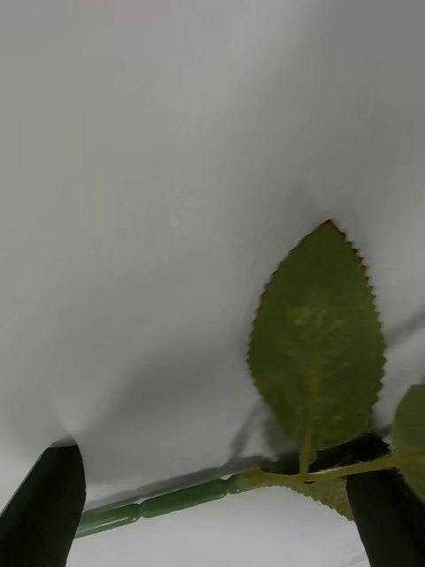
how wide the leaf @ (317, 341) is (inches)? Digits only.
1.4
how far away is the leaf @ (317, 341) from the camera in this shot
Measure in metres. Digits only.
0.083
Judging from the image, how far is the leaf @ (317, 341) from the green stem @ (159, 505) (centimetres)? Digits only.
8.0
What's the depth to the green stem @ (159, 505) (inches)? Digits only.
4.5
